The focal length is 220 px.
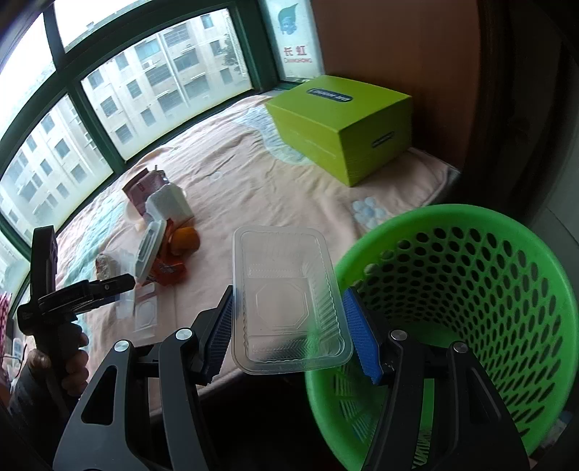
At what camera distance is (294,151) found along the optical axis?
377 millimetres

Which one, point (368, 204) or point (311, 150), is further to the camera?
point (311, 150)

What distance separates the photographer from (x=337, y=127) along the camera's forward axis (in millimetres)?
224

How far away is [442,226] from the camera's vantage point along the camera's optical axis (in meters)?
0.201

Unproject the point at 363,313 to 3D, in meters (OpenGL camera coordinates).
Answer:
(0.031, -0.035, -0.090)

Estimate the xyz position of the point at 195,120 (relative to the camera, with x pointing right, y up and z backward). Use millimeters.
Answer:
(-345, 407, -675)

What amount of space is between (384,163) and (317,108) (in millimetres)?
122

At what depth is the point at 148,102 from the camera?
550 millimetres

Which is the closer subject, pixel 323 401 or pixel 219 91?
pixel 323 401

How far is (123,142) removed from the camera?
0.569 meters

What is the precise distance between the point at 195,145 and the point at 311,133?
0.387 metres

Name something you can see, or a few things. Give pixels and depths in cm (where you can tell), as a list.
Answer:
- orange wrapper (170,268): 24.9 cm
- clear rectangular tray (286,261)
- green basket (470,232): 19.0 cm
- lime-green box (344,120): 23.0 cm

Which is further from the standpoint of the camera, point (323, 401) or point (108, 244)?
point (108, 244)

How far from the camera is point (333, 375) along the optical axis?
140 millimetres

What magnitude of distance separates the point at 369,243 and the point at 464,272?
159mm

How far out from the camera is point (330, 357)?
0.101 m

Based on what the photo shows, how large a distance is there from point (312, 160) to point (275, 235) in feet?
0.737

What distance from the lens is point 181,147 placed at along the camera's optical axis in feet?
1.800
